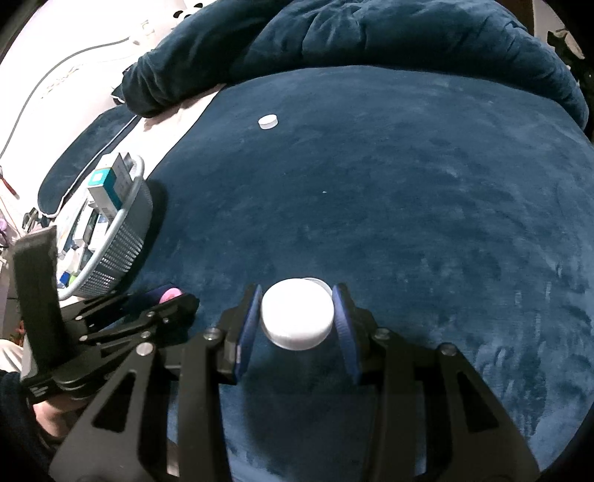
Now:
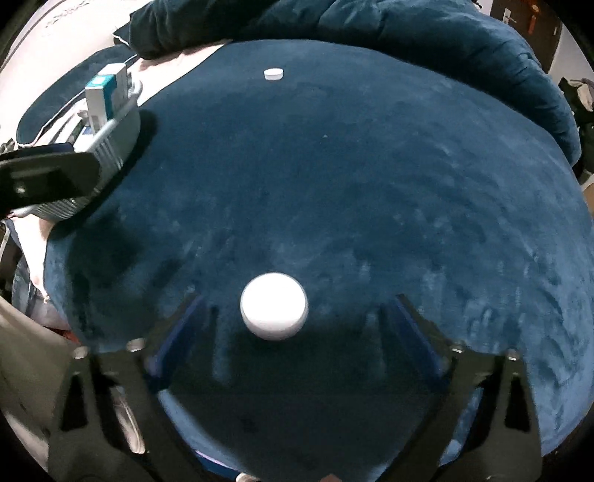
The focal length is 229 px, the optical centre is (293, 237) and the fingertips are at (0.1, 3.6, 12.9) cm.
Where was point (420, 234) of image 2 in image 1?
[428, 287]
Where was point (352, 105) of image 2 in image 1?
[349, 141]
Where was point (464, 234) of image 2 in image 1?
[477, 273]
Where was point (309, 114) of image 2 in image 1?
[307, 163]
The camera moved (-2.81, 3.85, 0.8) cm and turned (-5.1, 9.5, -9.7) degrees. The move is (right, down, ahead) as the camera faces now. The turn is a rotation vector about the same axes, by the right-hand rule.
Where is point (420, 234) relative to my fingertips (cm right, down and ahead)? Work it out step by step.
Same point in image 1: (428, 287)
Lens distortion: large, but it has little effect on this depth
Corrected for the turn = (428, 287) rotated by (5.1, -9.5, 9.7) degrees = (372, 280)
Parallax in x = 372 - 420 = -48 px
Pixels from centre = 372 - 293 = 79 px
Depth = (focal length · move right - pixels from centre · move ahead) / parallax = (229 · (-2.81) - 79 · 0.8) / (-48) = (-643.49 - 63.2) / (-48) = -706.69 / (-48) = 14.7 cm
Right of the camera ≈ 9.2 cm
Down from the camera ≈ -0.2 cm
Offset = (right, down, depth) - fingertips = (9.2, -0.2, 14.7) - (0.1, 3.6, 12.9) = (9.1, -3.8, 1.8) cm
Between the fingers? no
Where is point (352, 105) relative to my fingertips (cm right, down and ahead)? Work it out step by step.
Same point in image 1: (349, 141)
Lens distortion: too large to triangulate
Estimated depth ≈ 24.5 cm
Right of the camera ≈ 7.5 cm
Down from the camera ≈ -16.5 cm
Offset = (right, down, depth) - fingertips = (7.5, -16.5, 24.5) - (0.1, 3.6, 12.9) = (7.4, -20.1, 11.6) cm
Between the fingers? no
